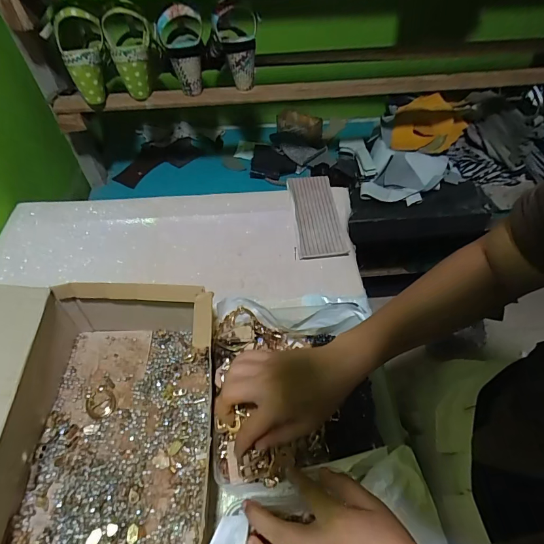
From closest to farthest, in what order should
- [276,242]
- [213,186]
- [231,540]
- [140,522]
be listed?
[231,540], [140,522], [276,242], [213,186]

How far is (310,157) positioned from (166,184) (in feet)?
1.215

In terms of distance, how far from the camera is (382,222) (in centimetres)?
82.4

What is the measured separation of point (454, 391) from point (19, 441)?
0.488 metres

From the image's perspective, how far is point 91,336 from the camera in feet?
1.704

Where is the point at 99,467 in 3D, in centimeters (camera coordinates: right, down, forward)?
(-19.7, 22.4, 41.9)

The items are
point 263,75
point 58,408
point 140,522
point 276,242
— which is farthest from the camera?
point 263,75

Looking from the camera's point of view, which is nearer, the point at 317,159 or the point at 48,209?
the point at 48,209

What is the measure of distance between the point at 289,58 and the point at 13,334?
75.7 centimetres

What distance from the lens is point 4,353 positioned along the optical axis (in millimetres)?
388

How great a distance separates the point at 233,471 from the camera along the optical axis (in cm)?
35.8

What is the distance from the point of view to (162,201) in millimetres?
663

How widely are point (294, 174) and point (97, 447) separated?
0.707m

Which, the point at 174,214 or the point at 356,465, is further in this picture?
the point at 174,214

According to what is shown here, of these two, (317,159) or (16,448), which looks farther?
(317,159)

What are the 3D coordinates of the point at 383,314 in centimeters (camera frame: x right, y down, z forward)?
(10.9, 4.1, 35.9)

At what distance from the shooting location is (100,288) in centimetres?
45.1

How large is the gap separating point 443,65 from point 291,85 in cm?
42.1

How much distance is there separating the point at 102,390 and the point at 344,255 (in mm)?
406

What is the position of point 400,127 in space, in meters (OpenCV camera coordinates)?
(0.307, -0.345, 0.876)

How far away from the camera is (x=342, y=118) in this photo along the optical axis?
1.053 m

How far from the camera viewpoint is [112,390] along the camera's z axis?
18.65 inches

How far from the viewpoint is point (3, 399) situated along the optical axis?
1.198 feet
